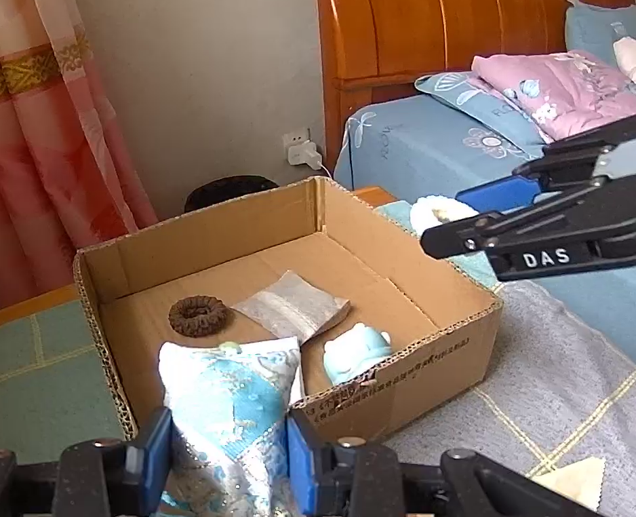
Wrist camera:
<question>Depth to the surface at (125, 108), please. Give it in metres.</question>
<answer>Approximately 1.137 metres</answer>
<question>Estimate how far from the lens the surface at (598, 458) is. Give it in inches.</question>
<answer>Approximately 11.7 inches</answer>
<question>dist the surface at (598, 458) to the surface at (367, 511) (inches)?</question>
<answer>Approximately 12.2 inches</answer>
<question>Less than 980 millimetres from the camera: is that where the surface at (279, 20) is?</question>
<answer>No</answer>
